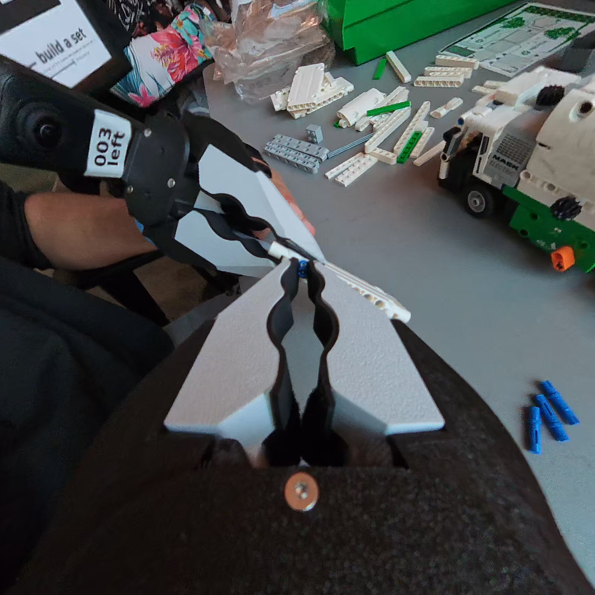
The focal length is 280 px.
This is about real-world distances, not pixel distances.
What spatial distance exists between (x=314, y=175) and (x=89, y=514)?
1.058ft

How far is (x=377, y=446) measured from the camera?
2.34 inches

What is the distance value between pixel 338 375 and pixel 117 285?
48.6 cm

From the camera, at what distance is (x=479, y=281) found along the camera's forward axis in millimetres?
205

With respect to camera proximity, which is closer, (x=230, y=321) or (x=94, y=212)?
(x=230, y=321)

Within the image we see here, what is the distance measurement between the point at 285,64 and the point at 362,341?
0.499 m

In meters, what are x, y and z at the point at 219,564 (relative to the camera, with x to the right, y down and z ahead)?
(-0.011, 0.039, 0.042)

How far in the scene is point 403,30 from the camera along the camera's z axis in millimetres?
383

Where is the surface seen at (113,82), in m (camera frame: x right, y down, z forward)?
(-0.285, -0.335, 0.449)

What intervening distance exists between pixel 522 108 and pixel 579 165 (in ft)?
0.196

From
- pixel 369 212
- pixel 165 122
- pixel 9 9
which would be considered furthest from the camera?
pixel 9 9

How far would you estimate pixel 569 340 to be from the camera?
171mm

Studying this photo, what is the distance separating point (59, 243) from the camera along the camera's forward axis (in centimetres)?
36.9

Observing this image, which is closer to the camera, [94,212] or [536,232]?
[536,232]

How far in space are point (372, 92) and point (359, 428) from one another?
1.312 feet

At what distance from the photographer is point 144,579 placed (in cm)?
4.1

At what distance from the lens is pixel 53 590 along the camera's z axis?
0.041 metres

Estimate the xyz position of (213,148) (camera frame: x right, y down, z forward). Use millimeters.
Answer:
(-51, -90, 174)

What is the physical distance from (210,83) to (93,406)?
0.553 metres

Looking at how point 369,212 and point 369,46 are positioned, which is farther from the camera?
point 369,46

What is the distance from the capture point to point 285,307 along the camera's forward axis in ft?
0.341

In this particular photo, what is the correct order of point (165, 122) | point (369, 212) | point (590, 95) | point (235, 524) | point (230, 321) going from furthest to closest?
point (369, 212)
point (165, 122)
point (590, 95)
point (230, 321)
point (235, 524)

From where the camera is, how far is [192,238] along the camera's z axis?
0.187 m
